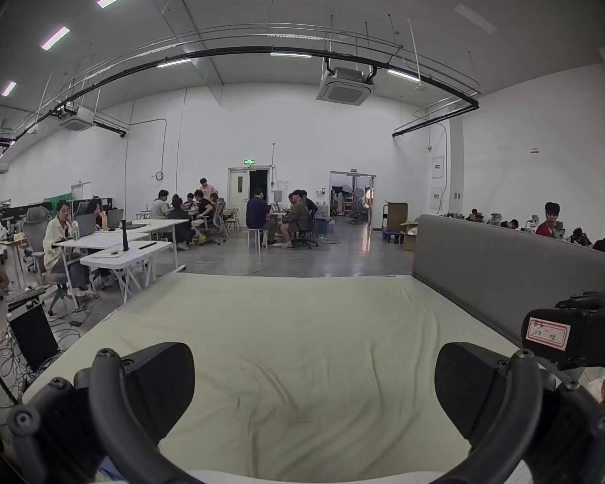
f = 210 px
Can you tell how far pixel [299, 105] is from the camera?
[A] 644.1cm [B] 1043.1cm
[A]

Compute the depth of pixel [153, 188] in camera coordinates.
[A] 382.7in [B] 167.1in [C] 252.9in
[C]

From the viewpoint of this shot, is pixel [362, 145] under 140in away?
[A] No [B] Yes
[A]

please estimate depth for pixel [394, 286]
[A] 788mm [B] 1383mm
[B]

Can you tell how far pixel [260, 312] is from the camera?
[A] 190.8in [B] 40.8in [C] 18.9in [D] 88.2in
[B]

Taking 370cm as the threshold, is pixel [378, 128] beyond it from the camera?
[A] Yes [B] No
[A]

